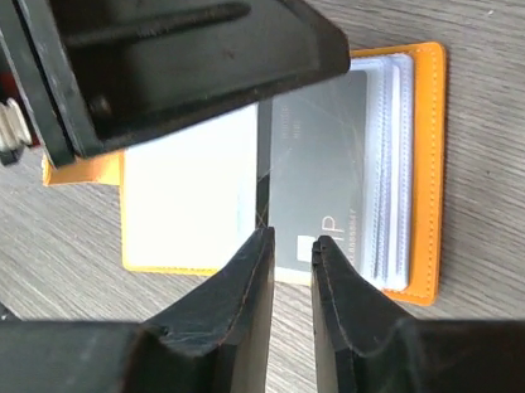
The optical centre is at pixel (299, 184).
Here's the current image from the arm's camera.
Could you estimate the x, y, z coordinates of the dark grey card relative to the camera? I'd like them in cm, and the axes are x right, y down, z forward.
(0.8, -2.7, 21.2)
